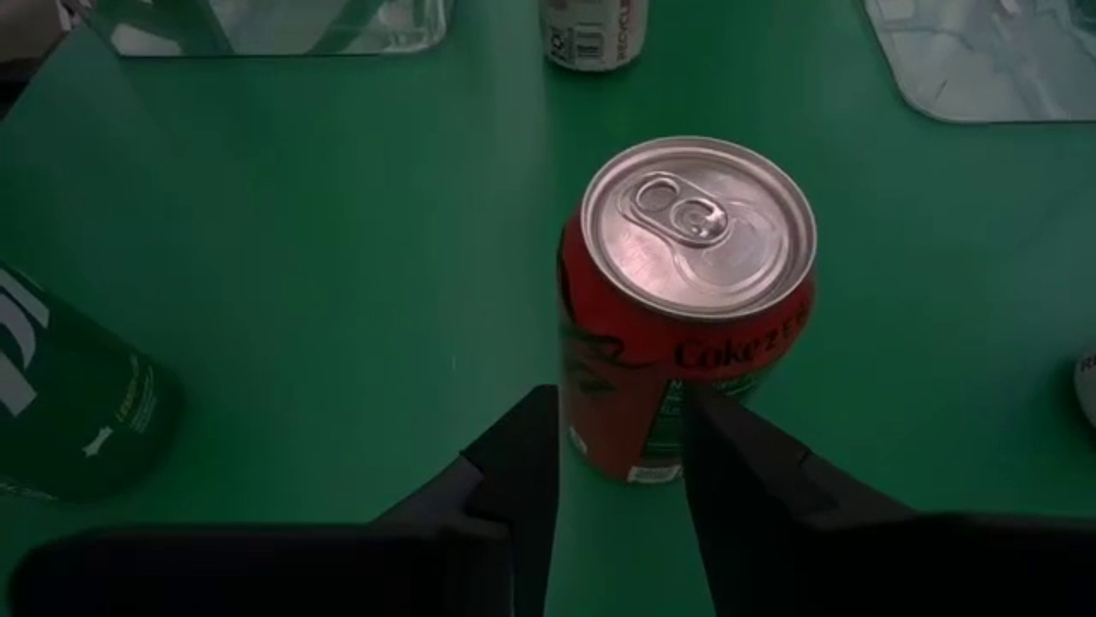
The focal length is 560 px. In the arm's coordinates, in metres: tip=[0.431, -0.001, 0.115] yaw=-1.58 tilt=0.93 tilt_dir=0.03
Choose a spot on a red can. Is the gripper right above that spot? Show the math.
Red can: pixel (685, 309)
Spot straight below the gripper: (598, 528)
Error right in the picture ≈ 0.019 m
Error up in the picture ≈ 0.021 m
Picture right, in the arm's axes = (cos(yaw), sin(yaw)) = (cos(-1.58), sin(-1.58)) = (-0.009, -1.000)
Picture up, in the arm's axes = (-sin(yaw), cos(yaw)) = (1.000, -0.009)
Move = error right × picture right + error up × picture up = 0.019 × (-0.009, -1.000) + 0.021 × (1.000, -0.009) = (0.021, -0.019) m
Target = tip + move = (0.431, -0.001) + (0.021, -0.019) = (0.452, -0.020) m
Length of the move = √(0.021² + (-0.019)²) = 0.028 m
Lined up (within 0.02 m)? 0.028 ≥ 0.02, so no
